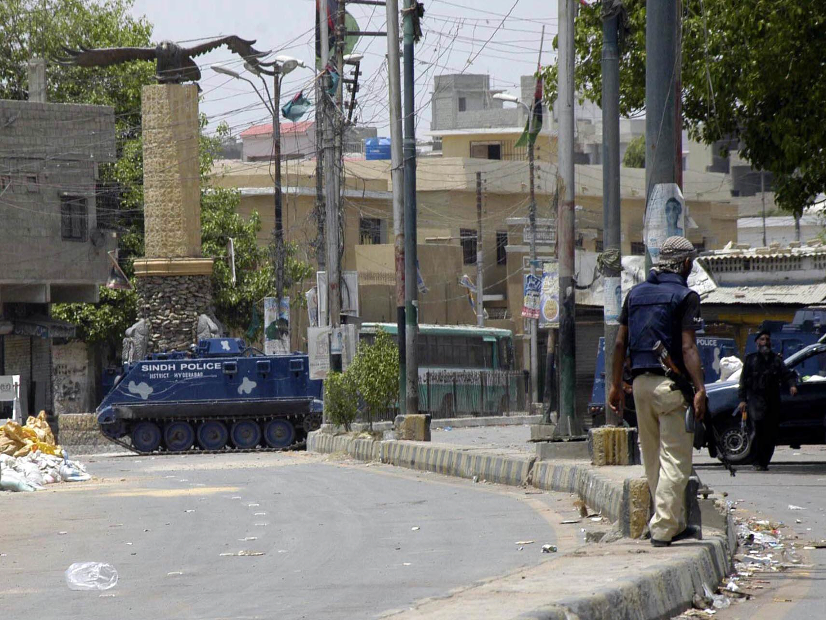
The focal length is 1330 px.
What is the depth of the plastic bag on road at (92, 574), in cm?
907.0
